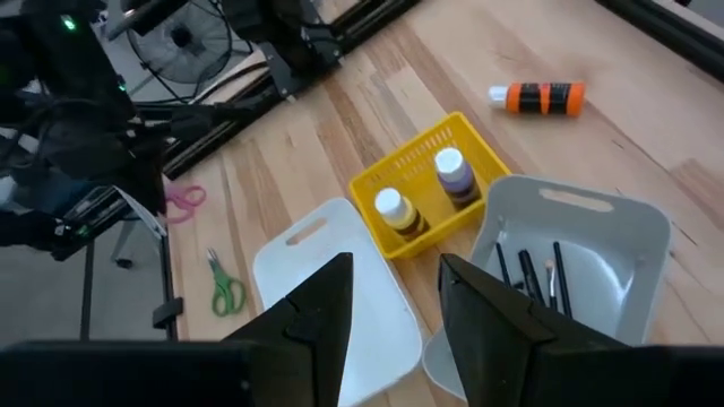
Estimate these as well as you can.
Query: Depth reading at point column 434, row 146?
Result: 44.2 cm
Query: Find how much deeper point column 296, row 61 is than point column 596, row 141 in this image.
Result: 21.2 cm
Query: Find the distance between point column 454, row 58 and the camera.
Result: 52.2 cm
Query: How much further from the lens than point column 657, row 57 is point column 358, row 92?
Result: 17.8 cm
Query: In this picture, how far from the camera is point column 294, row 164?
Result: 57.5 cm
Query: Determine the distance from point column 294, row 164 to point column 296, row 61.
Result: 17.6 cm
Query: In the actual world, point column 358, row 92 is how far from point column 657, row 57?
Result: 37.6 cm
